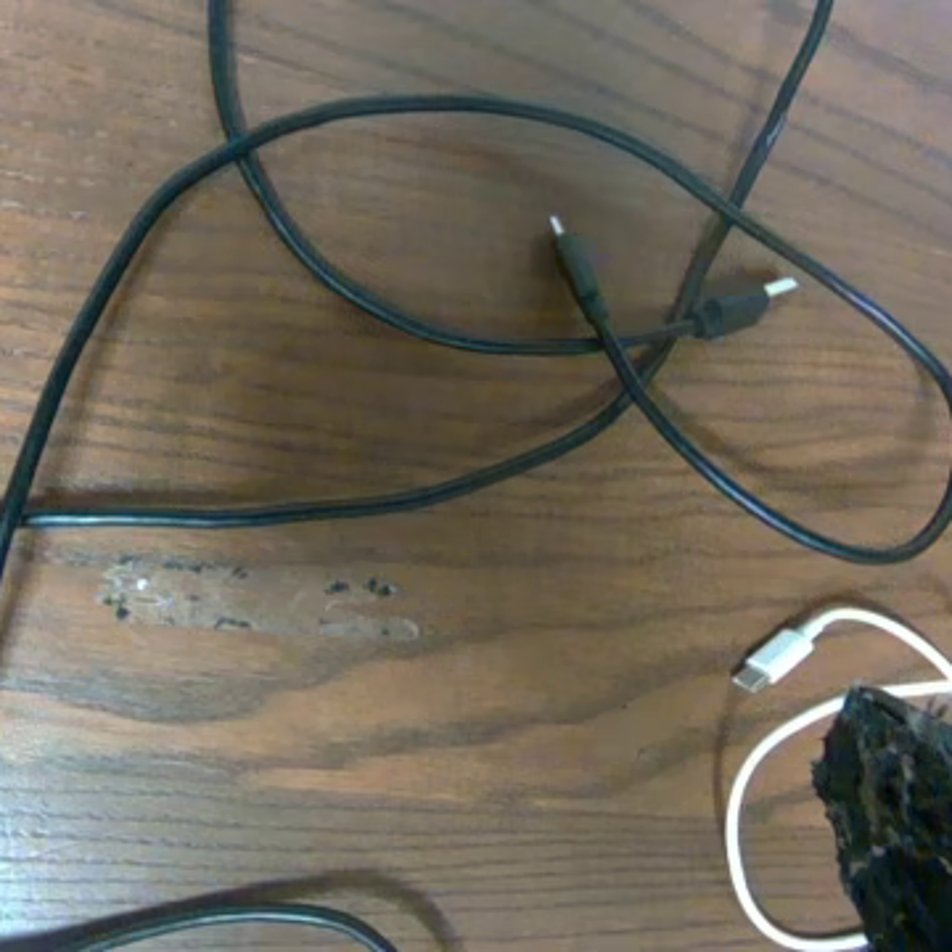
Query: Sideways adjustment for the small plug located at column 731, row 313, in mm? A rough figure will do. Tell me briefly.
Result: Best guess: 105 mm right.
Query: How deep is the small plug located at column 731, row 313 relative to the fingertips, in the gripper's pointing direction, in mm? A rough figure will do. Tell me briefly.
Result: Roughly 183 mm.
